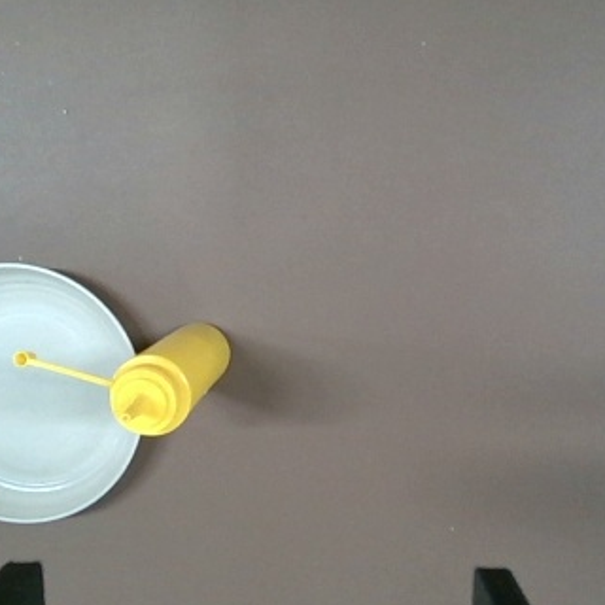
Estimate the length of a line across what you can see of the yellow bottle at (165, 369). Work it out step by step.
Physical size ≈ 4.4 cm
Edges: (151, 347), (191, 409)
Size in pixels = √((191 − 151)² + (409 − 347)²) = 74 px
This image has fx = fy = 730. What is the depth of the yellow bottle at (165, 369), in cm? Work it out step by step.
Distance = focal length × physical size ÷ size in pixels = 730 × 4.4 ÷ 74 = 43.4 cm
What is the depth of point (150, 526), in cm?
57.7
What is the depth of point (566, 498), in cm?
54.8
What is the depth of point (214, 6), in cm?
51.8
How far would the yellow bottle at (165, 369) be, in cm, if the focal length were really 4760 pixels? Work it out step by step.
Distance = focal length × physical size ÷ size in pixels = 4760 × 4.4 ÷ 74 = 283.0 cm
